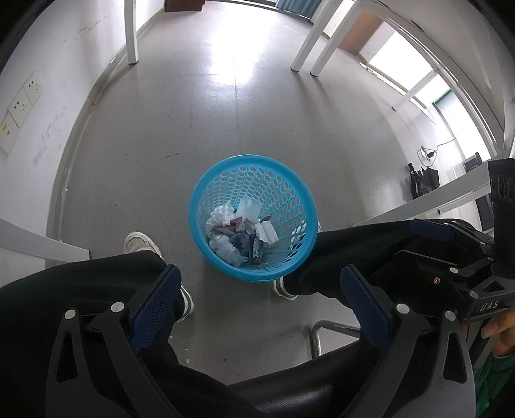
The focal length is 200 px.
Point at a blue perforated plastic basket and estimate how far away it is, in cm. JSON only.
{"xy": [290, 179], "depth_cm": 44.2}
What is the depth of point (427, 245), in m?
0.200
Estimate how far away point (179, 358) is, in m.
0.429
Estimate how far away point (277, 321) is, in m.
0.551
